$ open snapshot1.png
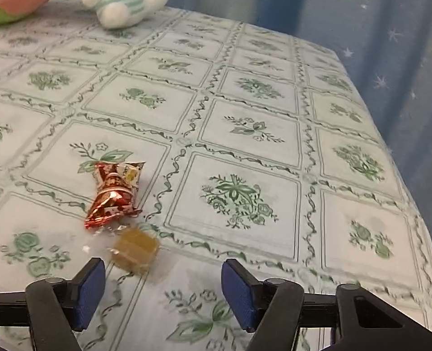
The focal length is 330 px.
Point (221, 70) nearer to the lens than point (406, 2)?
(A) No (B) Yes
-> B
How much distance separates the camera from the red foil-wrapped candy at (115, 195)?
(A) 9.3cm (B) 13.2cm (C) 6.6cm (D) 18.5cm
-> D
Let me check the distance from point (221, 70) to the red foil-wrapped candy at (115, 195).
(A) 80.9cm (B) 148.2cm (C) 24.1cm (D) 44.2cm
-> C
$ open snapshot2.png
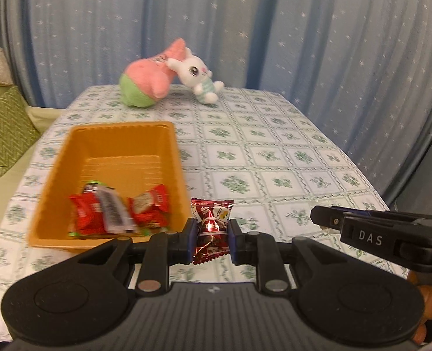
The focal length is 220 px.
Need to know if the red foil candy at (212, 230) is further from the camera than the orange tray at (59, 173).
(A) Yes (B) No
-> B
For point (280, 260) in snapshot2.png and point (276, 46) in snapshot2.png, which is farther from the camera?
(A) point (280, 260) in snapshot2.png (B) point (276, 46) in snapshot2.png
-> B
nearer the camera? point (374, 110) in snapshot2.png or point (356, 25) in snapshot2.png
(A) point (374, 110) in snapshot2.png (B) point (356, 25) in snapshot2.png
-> B
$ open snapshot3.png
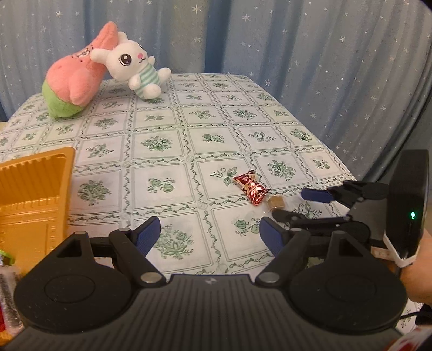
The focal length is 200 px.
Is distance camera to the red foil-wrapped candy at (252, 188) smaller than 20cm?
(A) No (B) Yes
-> A
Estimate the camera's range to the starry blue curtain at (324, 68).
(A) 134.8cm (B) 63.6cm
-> B
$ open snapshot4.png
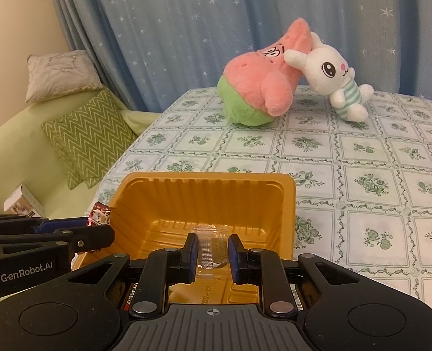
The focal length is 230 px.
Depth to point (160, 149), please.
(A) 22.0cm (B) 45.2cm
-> B
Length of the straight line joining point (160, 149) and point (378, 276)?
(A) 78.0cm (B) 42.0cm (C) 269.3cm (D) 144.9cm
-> B
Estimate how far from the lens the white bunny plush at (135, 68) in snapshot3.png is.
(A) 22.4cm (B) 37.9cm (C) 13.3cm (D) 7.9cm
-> B
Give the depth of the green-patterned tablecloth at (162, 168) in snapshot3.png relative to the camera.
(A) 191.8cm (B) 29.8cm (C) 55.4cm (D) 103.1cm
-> B
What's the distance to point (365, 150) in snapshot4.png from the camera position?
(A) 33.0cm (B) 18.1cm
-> A
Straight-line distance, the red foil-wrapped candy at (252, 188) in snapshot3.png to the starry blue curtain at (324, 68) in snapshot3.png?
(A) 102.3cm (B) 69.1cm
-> B
